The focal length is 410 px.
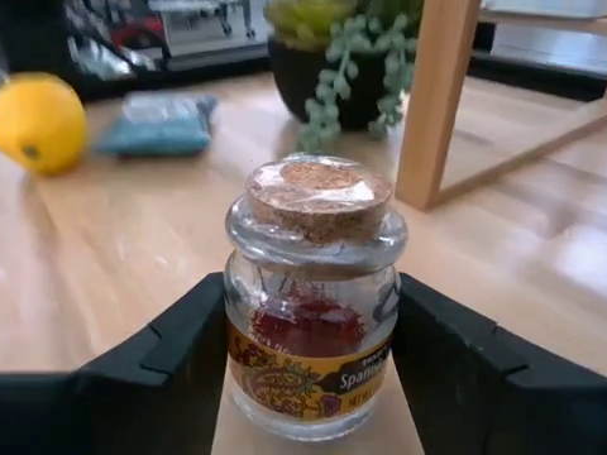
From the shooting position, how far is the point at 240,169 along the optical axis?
0.777 ft

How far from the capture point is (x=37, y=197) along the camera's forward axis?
20.3cm

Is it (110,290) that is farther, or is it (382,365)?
(110,290)

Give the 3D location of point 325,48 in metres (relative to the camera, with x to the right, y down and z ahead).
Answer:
(0.013, -0.110, 0.251)

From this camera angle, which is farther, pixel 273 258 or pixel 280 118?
pixel 280 118

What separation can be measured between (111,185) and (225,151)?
2.90 inches

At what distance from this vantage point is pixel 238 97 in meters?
0.354

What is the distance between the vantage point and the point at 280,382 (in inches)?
3.42

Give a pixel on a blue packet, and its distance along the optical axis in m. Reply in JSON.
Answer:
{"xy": [162, 121], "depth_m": 0.246}

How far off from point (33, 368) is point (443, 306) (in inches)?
4.71

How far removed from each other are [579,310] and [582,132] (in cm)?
19.5

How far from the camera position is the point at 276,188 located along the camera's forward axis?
8.3cm

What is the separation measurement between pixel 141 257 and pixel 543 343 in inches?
5.93

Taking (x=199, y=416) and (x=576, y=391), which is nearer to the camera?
(x=576, y=391)

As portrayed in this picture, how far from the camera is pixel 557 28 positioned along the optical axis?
893 millimetres

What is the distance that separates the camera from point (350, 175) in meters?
0.091

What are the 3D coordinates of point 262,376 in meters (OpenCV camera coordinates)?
(-0.009, 0.032, 0.088)

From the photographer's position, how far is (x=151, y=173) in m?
0.230

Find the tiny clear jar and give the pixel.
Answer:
(311, 303)
